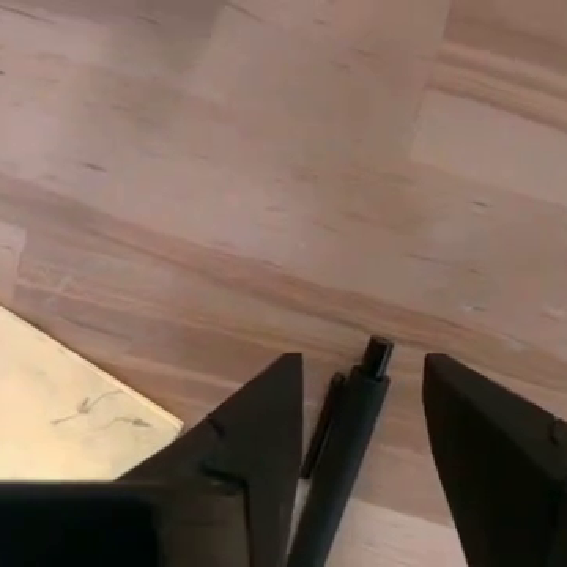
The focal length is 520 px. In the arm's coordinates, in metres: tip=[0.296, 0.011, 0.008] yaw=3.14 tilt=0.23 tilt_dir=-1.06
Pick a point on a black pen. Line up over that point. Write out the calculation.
Black pen: at (337, 441)
Going straight down, the gripper lands at: (374, 349)
Offset right in the image ≈ -0.009 m
Offset up in the image ≈ -0.024 m
Image right, in the arm's axes = (cos(yaw), sin(yaw)) = (cos(3.14), sin(3.14)) = (-1.000, 0.002)
Image up, in the arm's axes = (-sin(yaw), cos(yaw)) = (-0.002, -1.000)
Move = offset right × image right + offset up × image up = -0.009 × (-1.000, 0.002) + (-0.024) × (-0.002, -1.000) = (0.009, 0.024) m
New position = tip + move = (0.296, 0.011) + (0.009, 0.024) = (0.305, 0.035) m
Length of the move = √(0.009² + 0.024²) = 0.026 m
Already lined up (within 0.02 m)? 0.026 ≥ 0.02, so no
